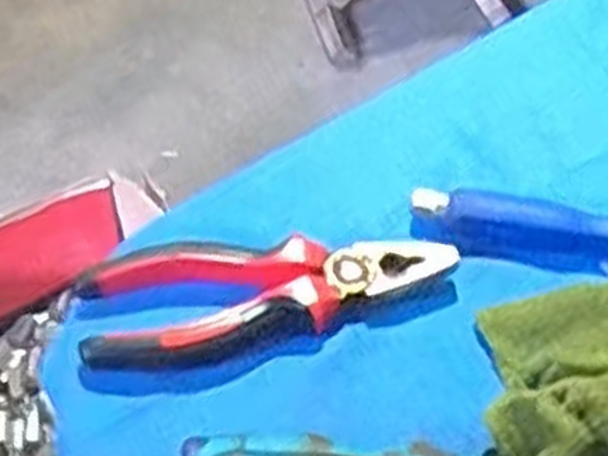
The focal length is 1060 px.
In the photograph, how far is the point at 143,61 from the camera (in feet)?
4.770

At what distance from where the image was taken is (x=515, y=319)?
43.3 cm

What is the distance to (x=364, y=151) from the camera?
0.504m

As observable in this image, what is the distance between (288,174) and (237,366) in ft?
0.336

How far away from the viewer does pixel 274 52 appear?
149.5 cm

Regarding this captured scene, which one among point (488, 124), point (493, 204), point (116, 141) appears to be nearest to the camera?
point (493, 204)

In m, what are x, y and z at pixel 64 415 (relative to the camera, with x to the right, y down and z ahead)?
(-0.098, 0.077, 0.426)

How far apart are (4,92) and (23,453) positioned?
0.622 meters

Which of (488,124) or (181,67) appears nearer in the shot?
(488,124)

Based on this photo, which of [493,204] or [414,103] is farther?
[414,103]

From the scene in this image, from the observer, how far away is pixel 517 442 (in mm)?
399

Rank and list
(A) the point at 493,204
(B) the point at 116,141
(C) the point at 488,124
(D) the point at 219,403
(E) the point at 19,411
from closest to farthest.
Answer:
(D) the point at 219,403
(A) the point at 493,204
(C) the point at 488,124
(E) the point at 19,411
(B) the point at 116,141

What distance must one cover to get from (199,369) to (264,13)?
112.2cm

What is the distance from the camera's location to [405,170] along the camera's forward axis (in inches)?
19.48

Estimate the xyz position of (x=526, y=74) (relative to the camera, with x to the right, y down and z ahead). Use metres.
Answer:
(0.112, -0.078, 0.544)

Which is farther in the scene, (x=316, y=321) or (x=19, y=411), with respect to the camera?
(x=19, y=411)

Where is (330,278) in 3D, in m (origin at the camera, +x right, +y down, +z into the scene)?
(0.011, 0.021, 0.443)

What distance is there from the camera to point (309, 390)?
1.405ft

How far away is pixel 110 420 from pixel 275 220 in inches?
4.55

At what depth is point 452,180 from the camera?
1.620 ft

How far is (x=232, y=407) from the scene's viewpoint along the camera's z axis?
421 millimetres

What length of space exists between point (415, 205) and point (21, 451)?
719mm

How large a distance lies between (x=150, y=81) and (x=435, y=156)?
3.282ft
